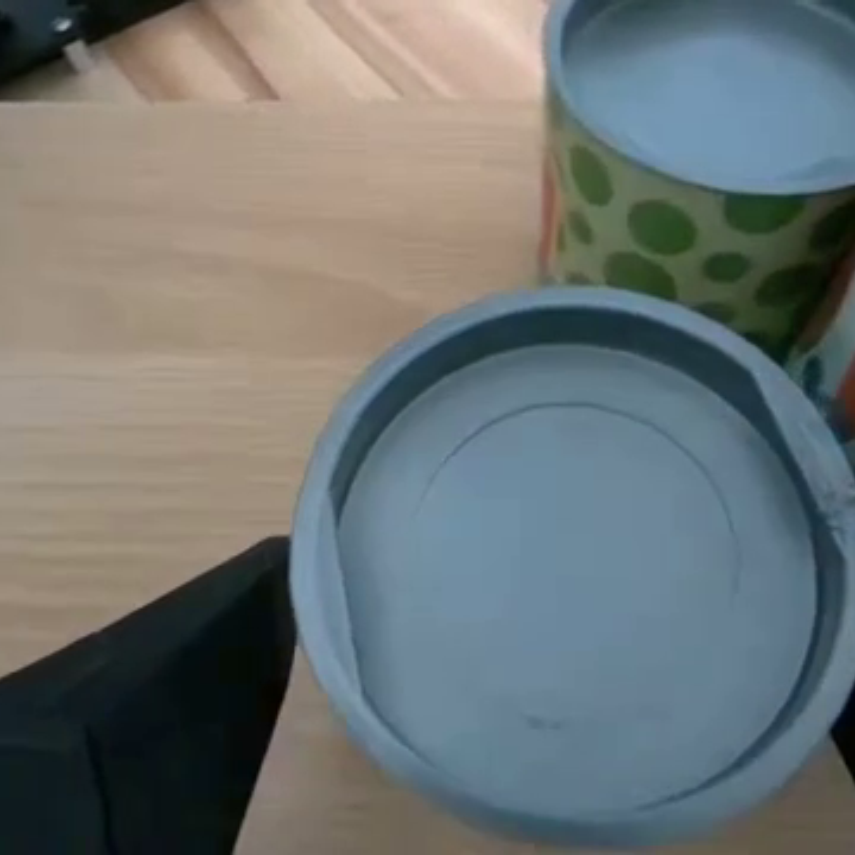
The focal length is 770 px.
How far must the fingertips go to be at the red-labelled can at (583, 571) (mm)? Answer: Around 19 millimetres
